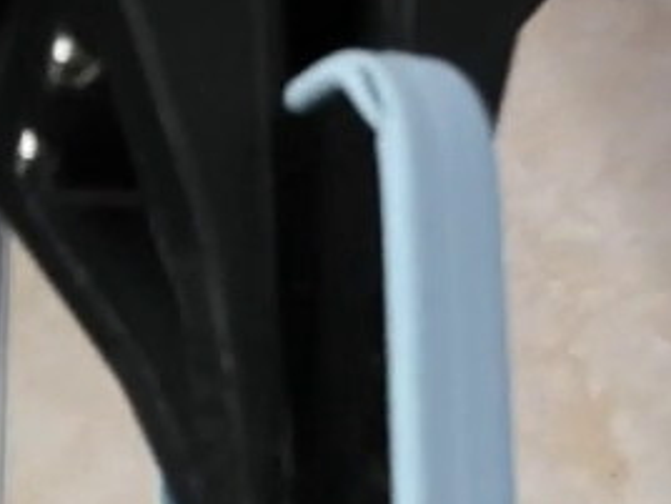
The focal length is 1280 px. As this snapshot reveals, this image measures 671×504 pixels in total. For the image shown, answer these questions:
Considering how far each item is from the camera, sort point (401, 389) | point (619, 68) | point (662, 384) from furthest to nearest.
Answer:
point (619, 68) > point (662, 384) > point (401, 389)

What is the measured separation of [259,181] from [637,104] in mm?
314

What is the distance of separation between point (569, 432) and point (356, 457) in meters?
0.230

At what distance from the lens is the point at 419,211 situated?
4.27 inches

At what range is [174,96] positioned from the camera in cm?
12.7

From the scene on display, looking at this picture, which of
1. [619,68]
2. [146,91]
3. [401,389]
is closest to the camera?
[401,389]

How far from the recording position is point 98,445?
1.322ft

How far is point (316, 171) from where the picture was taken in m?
0.129

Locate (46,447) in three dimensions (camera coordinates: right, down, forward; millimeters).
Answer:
(-95, 64, 411)

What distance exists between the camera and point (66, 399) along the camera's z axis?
42.2 centimetres

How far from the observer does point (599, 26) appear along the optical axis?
0.456 meters

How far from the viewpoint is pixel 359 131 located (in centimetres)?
12.2

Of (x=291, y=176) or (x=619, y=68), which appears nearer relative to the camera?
(x=291, y=176)

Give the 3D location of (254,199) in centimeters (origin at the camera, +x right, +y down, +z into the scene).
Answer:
(-0.8, -0.5, 12.9)

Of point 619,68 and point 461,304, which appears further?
point 619,68

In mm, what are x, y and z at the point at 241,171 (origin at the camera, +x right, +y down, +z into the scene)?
(-9, -8, 129)

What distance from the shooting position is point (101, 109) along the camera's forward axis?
152 millimetres

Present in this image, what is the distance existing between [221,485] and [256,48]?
45 millimetres

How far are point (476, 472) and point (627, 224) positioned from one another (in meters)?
0.292

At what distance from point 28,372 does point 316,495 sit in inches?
12.95

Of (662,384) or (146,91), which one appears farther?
(662,384)

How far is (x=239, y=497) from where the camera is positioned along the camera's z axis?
128 mm
